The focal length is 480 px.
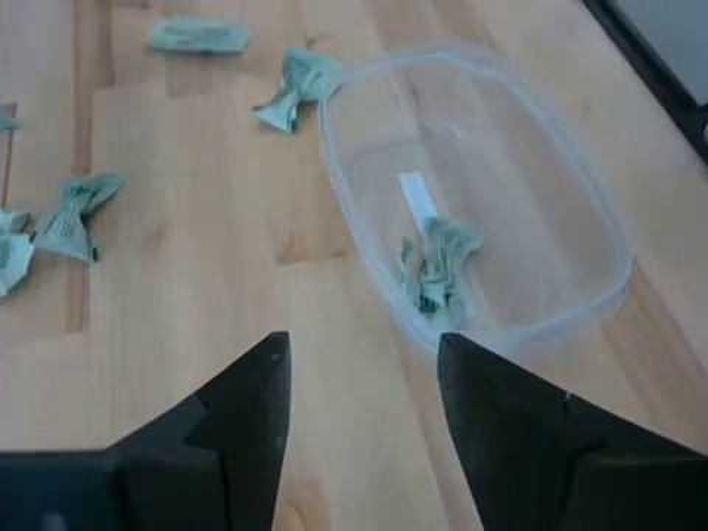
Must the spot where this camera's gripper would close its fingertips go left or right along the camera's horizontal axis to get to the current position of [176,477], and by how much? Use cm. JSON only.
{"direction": "left", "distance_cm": 1.9}

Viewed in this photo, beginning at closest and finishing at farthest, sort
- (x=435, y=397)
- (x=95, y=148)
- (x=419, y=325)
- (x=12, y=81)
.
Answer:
(x=419, y=325) → (x=435, y=397) → (x=95, y=148) → (x=12, y=81)

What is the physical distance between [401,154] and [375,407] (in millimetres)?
134

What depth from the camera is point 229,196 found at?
240 millimetres

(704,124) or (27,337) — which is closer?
(27,337)

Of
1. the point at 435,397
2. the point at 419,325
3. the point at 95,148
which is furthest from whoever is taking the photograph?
the point at 95,148

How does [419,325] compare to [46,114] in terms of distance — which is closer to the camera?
[419,325]

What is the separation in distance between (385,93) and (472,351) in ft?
0.715

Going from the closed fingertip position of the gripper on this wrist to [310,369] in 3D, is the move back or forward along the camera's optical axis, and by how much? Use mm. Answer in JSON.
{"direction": "forward", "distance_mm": 91}

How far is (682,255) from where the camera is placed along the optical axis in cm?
23.5

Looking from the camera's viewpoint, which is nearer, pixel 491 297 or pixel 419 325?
pixel 419 325

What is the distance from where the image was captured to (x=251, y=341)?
205 mm

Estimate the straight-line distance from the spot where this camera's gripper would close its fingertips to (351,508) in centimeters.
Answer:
9.7

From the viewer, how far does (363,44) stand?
0.978 ft

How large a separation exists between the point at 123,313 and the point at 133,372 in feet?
0.094

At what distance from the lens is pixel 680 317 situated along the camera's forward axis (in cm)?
22.0

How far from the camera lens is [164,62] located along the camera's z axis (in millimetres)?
285

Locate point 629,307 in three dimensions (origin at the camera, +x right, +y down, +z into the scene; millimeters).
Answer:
(123, 19, 221)

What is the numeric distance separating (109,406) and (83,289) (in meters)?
0.058

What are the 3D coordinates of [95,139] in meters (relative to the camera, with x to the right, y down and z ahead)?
(-0.144, -0.070, 0.255)

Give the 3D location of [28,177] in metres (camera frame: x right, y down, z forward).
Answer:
(-0.173, -0.047, 0.241)

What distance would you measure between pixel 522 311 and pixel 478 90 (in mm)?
139

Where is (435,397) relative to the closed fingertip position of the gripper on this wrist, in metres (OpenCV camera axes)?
(0.030, 0.034, 0.088)

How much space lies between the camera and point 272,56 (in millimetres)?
290

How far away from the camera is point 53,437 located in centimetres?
18.2

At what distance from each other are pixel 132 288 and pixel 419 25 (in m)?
0.238

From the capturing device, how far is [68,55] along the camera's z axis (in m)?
0.285
